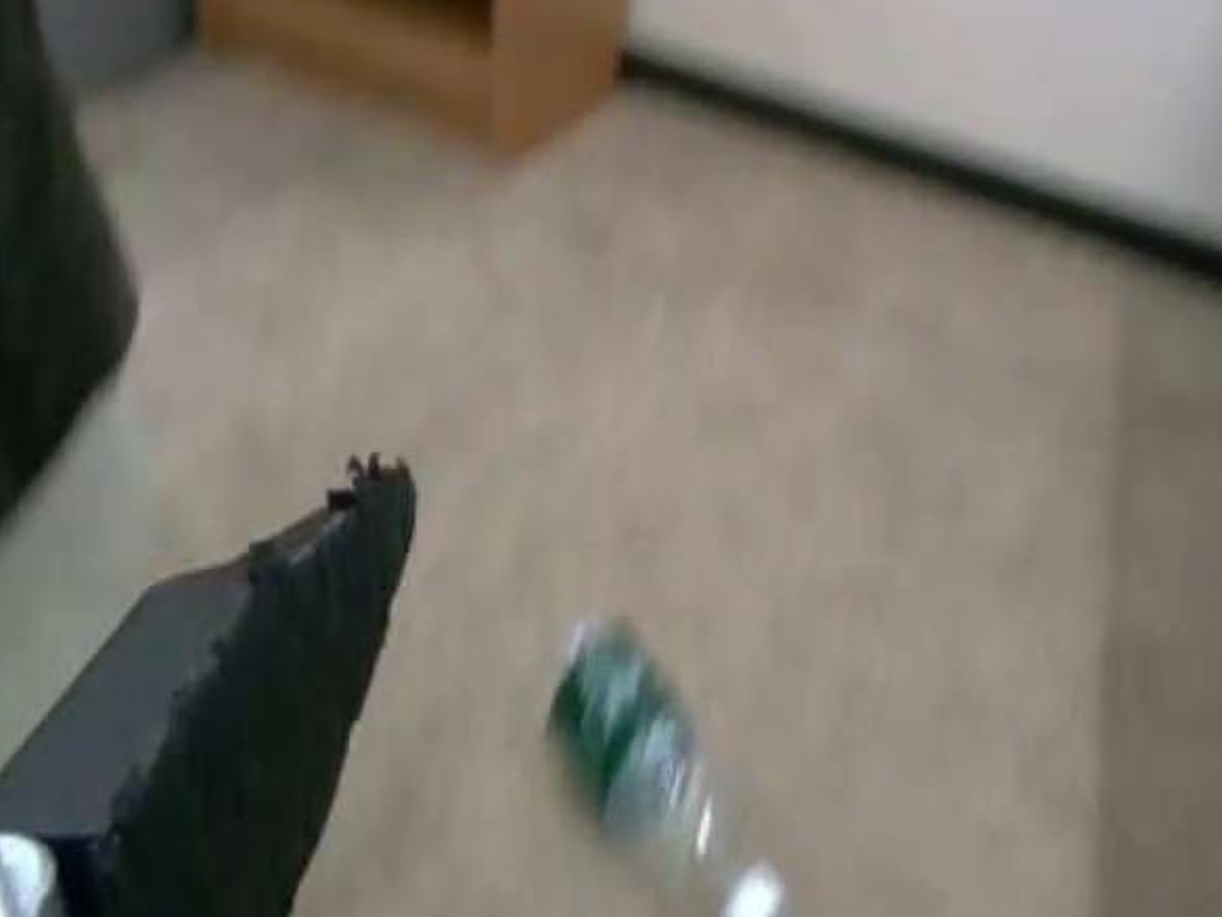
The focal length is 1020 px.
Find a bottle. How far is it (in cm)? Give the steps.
Pixel: (662, 788)
Endpoints: (606, 832), (706, 776)
Span in pixels = √((706 − 606)² + (832 − 776)²) = 115 px
Real span ≈ 5.8 cm
Distance = focal length × real span / span in pixels = 1020 × 5.8 / 115 = 51.4 cm
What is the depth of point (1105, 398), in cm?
100.2
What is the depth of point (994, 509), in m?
0.834
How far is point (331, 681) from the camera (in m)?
0.100
